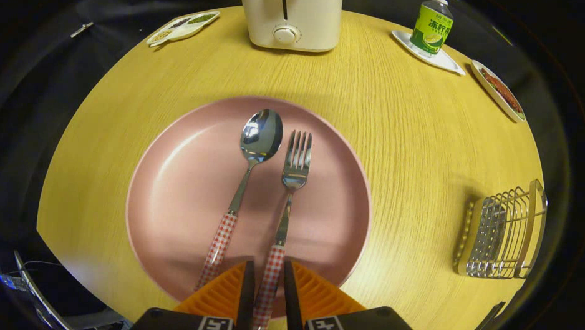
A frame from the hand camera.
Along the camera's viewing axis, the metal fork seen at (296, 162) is 175mm out.
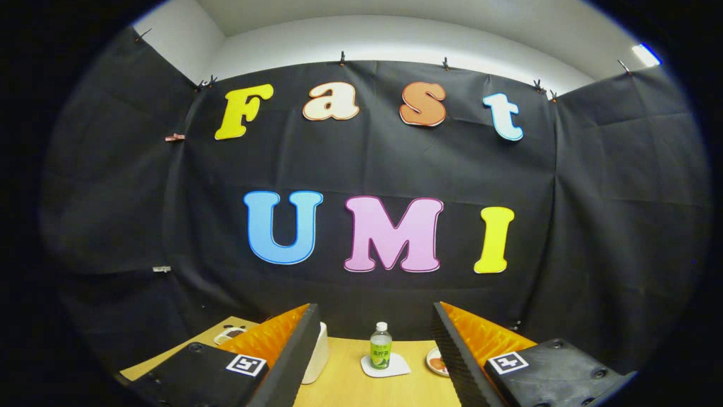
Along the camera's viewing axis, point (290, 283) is 868mm out.
